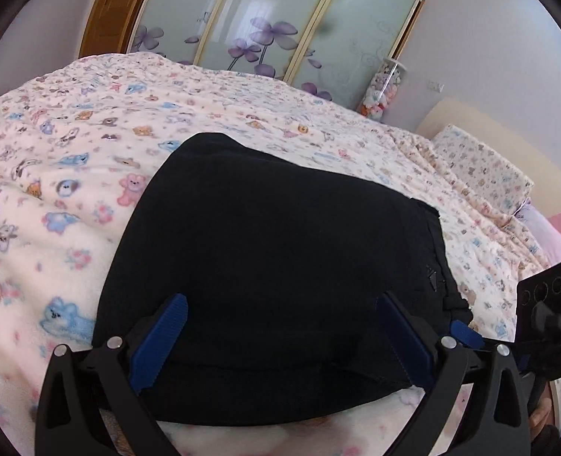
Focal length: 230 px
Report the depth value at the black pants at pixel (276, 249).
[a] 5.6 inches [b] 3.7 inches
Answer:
[a]
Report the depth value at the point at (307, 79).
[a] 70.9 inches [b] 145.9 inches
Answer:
[a]
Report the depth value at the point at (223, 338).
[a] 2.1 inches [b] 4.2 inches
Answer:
[b]
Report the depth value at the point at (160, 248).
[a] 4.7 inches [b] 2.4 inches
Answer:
[a]
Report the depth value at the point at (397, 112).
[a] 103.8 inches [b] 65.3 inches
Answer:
[b]
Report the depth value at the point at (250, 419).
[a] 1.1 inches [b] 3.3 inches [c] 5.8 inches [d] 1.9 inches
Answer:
[b]
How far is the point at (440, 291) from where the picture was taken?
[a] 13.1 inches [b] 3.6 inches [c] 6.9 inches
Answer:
[c]
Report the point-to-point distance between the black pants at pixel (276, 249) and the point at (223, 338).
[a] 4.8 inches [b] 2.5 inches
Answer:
[b]
